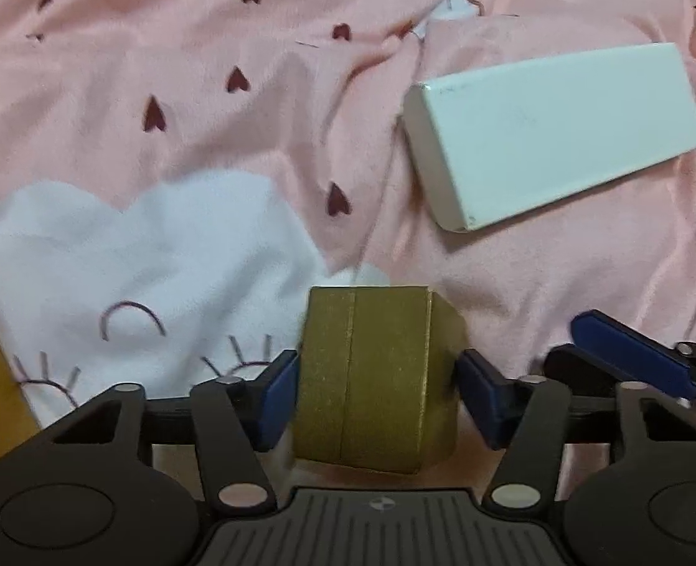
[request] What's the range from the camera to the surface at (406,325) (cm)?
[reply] 13.3 centimetres.
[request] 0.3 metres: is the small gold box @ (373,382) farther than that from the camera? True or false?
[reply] False
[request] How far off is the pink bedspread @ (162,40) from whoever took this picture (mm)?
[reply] Estimated at 187 millimetres.
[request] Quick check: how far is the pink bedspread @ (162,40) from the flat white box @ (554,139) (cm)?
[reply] About 18.3 centimetres apart.
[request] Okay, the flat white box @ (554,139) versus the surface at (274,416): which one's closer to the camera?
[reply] The surface at (274,416) is closer to the camera.
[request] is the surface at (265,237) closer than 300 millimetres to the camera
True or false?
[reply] True
